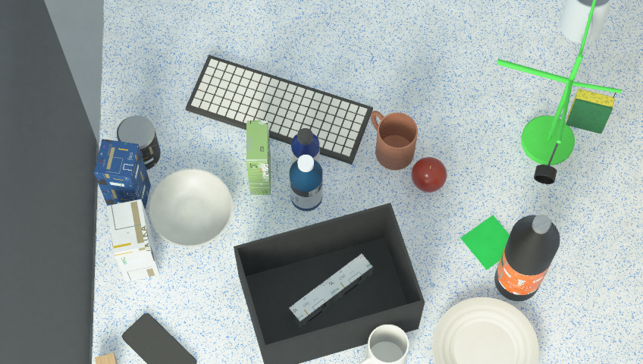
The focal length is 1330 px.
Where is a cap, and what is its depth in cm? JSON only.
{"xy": [545, 174], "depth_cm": 242.6}
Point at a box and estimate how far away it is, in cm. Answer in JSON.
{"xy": [121, 173], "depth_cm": 244.1}
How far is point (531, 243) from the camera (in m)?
2.319
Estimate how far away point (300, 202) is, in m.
2.587
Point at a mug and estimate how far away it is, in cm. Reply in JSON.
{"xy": [580, 17], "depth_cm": 240.5}
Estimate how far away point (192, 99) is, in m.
2.704
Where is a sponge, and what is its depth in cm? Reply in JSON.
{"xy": [590, 111], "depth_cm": 246.5}
